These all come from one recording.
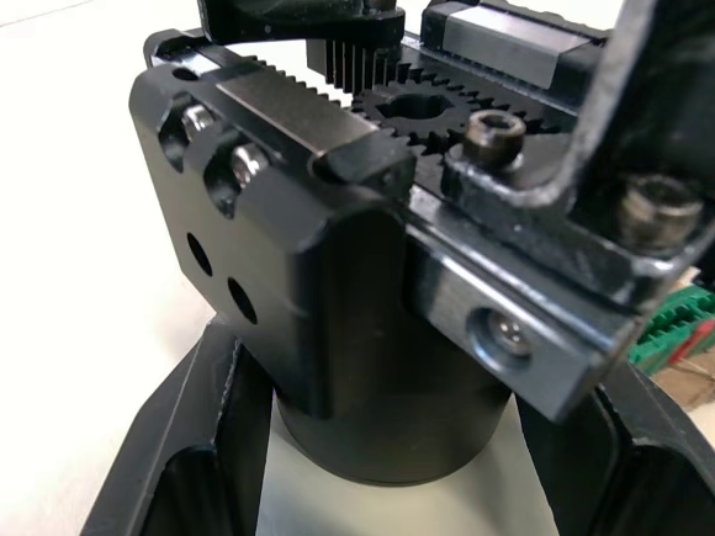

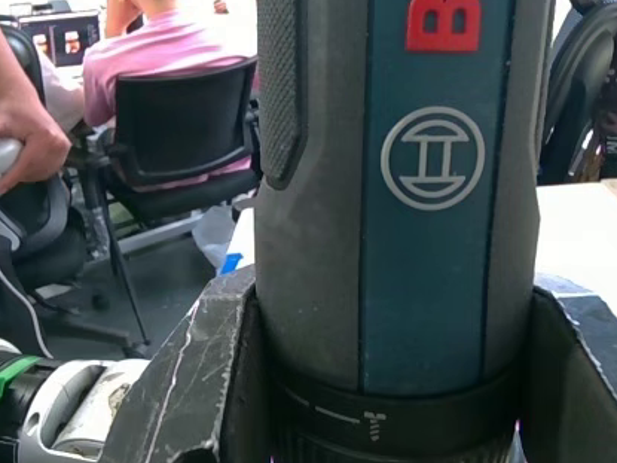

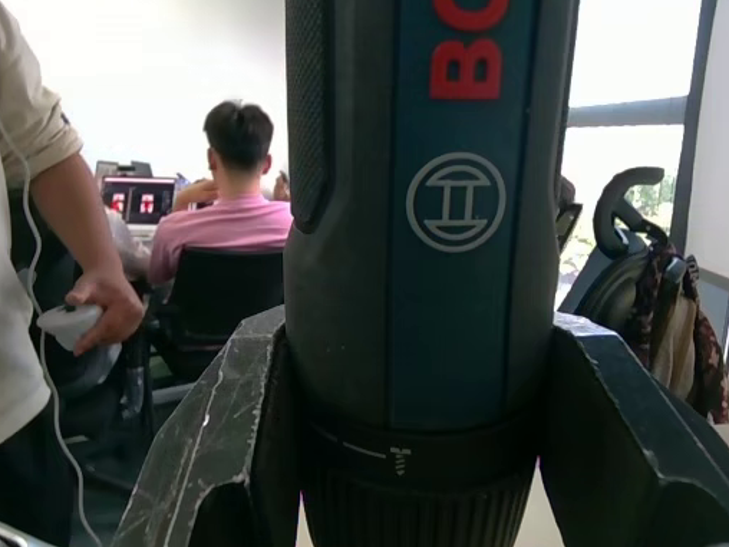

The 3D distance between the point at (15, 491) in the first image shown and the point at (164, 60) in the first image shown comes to 80 mm.
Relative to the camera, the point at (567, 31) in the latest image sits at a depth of 61 mm.
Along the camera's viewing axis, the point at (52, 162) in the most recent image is 708 mm out.
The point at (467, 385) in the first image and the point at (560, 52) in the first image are 47 mm apart.
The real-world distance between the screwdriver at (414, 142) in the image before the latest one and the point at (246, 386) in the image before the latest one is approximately 33 mm.
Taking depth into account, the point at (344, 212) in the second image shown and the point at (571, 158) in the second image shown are 959 mm apart.
